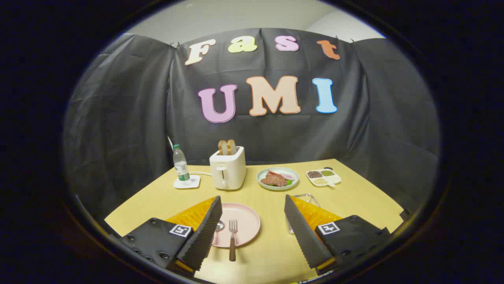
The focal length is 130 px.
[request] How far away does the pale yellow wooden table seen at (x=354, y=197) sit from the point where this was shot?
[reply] The pale yellow wooden table seen at (x=354, y=197) sits about 0.374 m away.
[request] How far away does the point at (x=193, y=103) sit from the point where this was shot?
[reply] The point at (x=193, y=103) sits about 0.837 m away.
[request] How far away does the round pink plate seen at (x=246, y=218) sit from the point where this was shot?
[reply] The round pink plate seen at (x=246, y=218) sits about 0.356 m away.
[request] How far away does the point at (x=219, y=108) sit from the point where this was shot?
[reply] The point at (x=219, y=108) sits about 0.843 m away.
